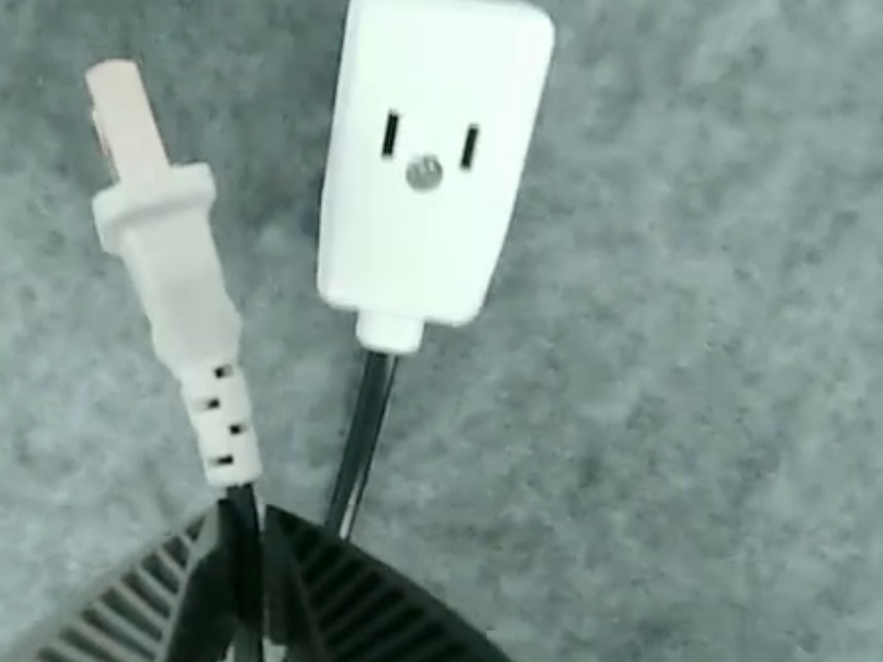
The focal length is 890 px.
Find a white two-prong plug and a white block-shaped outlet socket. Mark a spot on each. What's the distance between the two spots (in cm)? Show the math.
White two-prong plug: at (162, 241), depth: about 11.2 cm
White block-shaped outlet socket: at (428, 150), depth: about 13.6 cm
Difference across the image: about 4.0 cm
Depth difference = 13.6 - 11.2 = 2.4 cm
Total distance = sqrt(difference across the image^2 + depth difference^2) = sqrt(4.0^2 + 2.4^2) = 4.7 cm
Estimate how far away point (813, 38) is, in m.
0.15
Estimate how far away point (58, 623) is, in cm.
10.0
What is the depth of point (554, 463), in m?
0.18
